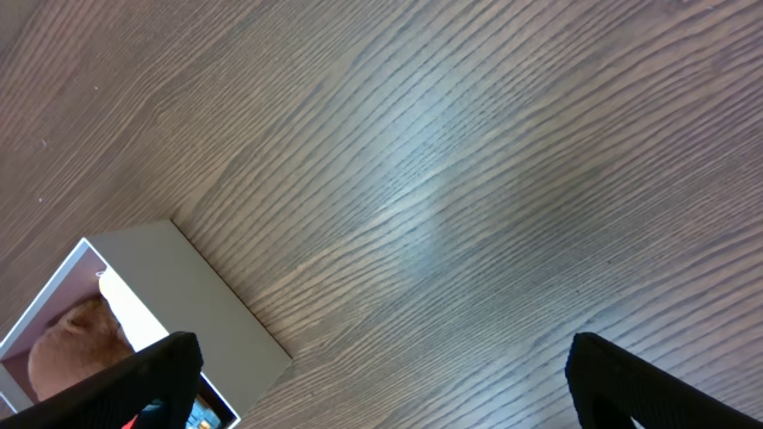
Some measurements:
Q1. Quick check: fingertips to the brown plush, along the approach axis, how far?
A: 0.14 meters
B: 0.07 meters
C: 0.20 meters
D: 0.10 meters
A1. C

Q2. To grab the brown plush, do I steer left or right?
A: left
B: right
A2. A

